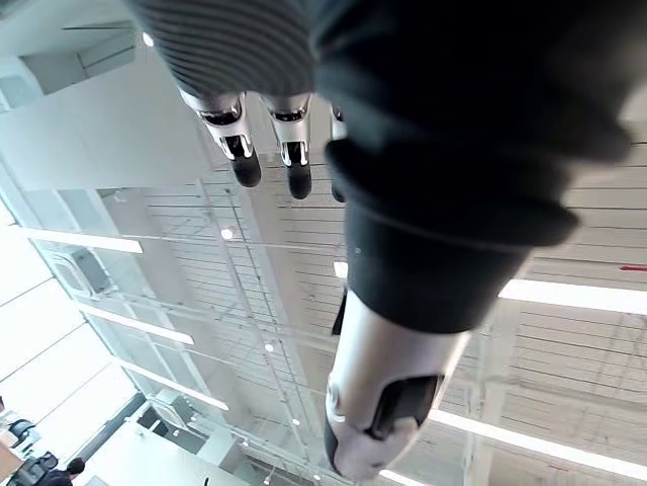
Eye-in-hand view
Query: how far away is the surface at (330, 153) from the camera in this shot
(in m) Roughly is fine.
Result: 0.06
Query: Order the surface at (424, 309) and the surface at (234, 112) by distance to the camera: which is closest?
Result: surface at (424, 309)
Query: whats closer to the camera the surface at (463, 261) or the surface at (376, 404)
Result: surface at (463, 261)
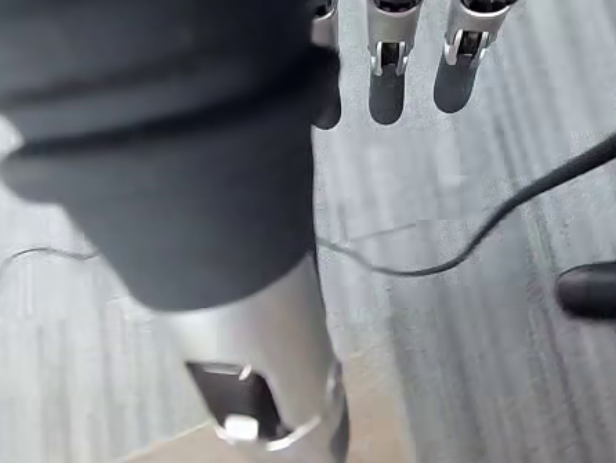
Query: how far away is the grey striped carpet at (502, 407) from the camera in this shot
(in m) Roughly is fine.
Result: 0.55
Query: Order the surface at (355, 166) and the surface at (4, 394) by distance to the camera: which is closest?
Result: surface at (355, 166)
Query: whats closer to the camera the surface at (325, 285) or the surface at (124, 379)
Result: surface at (325, 285)
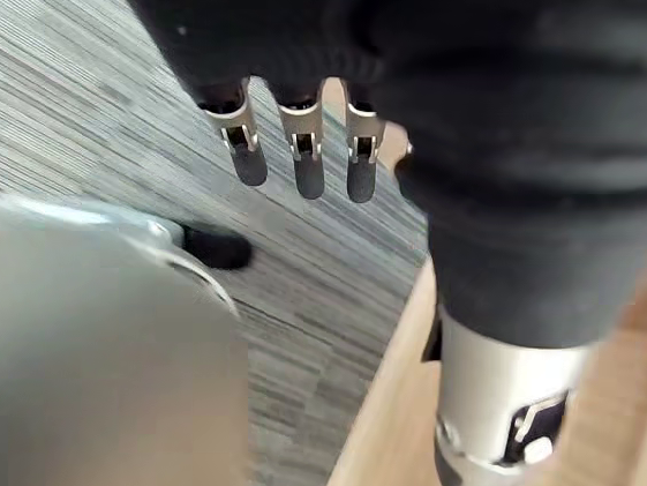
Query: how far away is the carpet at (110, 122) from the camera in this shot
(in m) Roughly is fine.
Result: 0.56
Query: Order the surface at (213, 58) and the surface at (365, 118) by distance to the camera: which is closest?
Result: surface at (213, 58)
